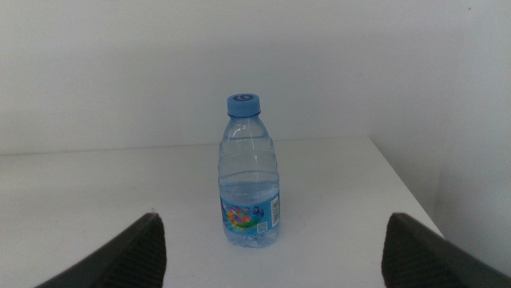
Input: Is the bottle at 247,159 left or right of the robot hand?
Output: left
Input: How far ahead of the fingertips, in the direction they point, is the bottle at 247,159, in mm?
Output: 231
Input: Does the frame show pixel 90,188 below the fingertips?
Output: no
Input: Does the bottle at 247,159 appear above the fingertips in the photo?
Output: yes
